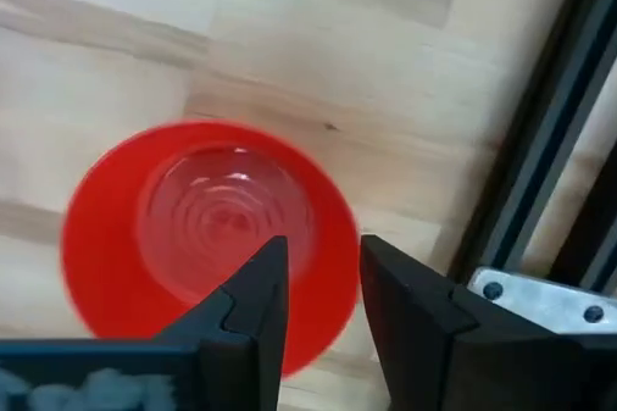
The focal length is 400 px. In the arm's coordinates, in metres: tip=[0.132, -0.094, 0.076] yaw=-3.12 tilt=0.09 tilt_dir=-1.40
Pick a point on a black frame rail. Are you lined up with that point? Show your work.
Black frame rail: pixel (566, 155)
Going straight down, the gripper lands at: (323, 192)
Offset right in the image: about 0.106 m
Offset up in the image: about 0.016 m
Image right, in the arm's axes = (cos(yaw), sin(yaw)) = (cos(-3.12), sin(-3.12)) = (-1.000, -0.022)
Image up, in the arm's axes = (-sin(yaw), cos(yaw)) = (0.022, -1.000)
Move = offset right * image right + offset up * image up = 0.106 * (-1.000, -0.022) + 0.016 * (0.022, -1.000) = (-0.106, -0.018) m
Target = tip + move = (0.132, -0.094) + (-0.106, -0.018) = (0.026, -0.112) m
Length of the move = sqrt((-0.106)^2 + (-0.018)^2) = 0.108 m
Lined up (within 0.02 m)? 0.108 >= 0.02, so no
